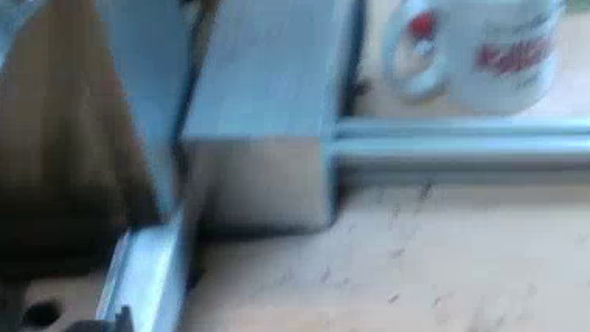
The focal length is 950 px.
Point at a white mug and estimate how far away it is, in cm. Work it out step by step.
Location: (494, 5)
Endpoints: (401, 4), (556, 23)
Span in pixels = sqrt((556 - 401)**2 + (23 - 4)**2) = 156 px
Real span ~ 10.2 cm
Distance = focal length * real span / span in pixels = 950 * 10.2 / 156 = 62.1 cm
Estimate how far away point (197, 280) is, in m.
0.56
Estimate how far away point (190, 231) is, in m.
0.55
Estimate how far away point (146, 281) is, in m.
0.49
